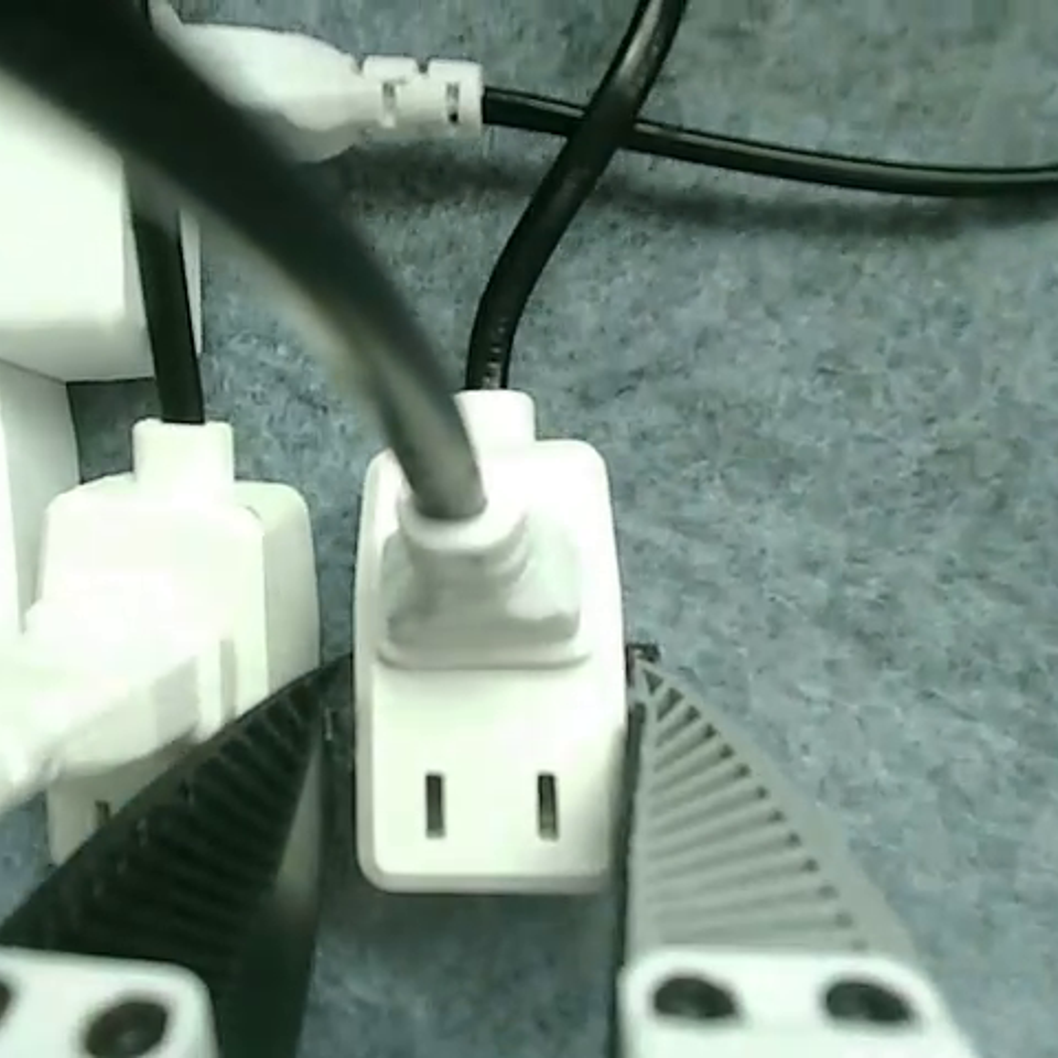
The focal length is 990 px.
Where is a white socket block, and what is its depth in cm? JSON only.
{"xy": [38, 241], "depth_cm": 10.9}
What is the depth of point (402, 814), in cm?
10.3
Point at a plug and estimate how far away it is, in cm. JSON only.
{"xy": [490, 618], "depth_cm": 9.5}
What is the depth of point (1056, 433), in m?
0.113
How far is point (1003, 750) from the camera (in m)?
0.116
